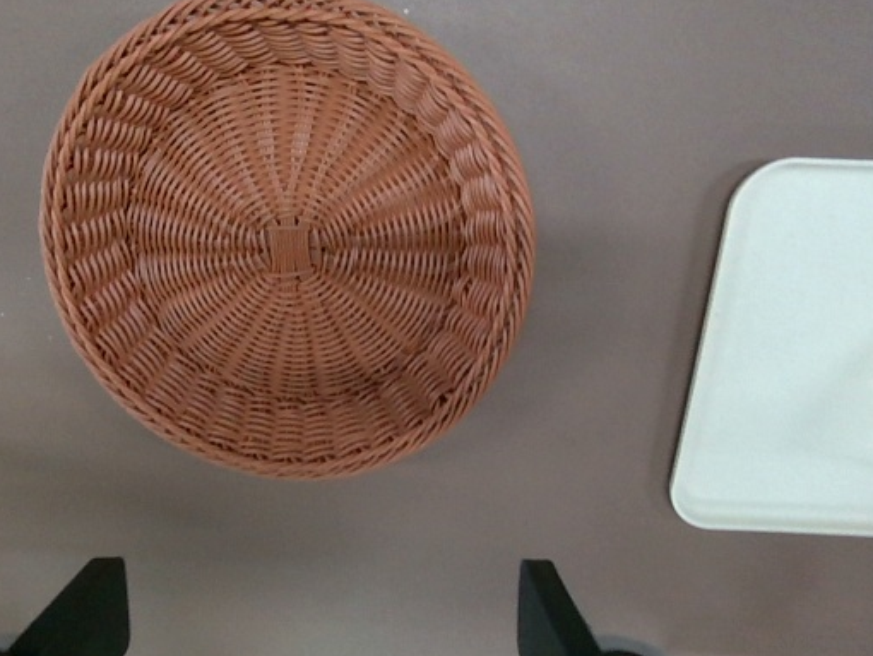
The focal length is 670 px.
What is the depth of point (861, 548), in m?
0.506
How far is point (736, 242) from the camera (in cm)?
42.8
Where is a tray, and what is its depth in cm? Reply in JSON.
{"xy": [801, 346], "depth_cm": 45.1}
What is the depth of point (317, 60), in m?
0.384
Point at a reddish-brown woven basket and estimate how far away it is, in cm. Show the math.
Location: (290, 228)
Opposite edges: (41, 232), (533, 232)
Apparent size = 533 − 41 = 492 px
Actual size ≈ 28.8 cm
Depth = focal length × actual size / apparent size = 670 × 28.8 / 492 = 39.2 cm
